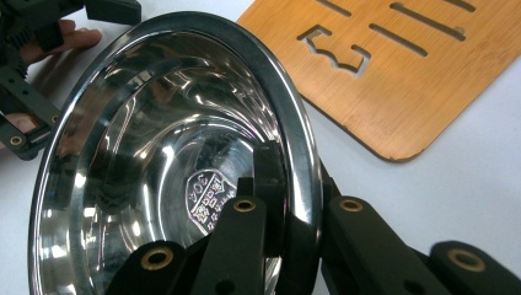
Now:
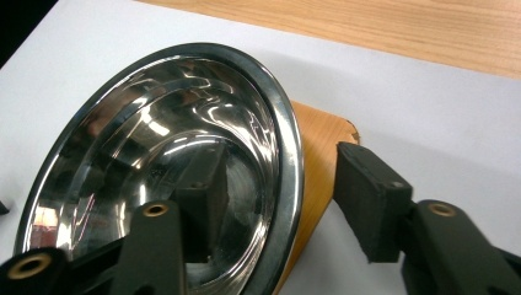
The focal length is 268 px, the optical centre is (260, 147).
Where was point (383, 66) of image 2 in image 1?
out of view
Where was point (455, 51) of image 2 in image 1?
out of view
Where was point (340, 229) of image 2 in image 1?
out of view
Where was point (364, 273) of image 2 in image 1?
out of view
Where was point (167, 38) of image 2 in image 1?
out of view
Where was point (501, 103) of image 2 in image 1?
out of view
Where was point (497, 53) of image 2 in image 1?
out of view
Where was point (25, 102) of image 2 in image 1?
out of view
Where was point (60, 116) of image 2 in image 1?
out of view
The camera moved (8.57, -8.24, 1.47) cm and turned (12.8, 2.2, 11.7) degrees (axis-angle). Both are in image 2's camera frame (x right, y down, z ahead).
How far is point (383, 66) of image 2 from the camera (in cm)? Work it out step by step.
Match in image 1: out of view, so can't triangulate
Depth ≈ 13.7 cm
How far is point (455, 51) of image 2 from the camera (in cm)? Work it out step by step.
Match in image 1: out of view, so can't triangulate
Depth ≈ 14.9 cm
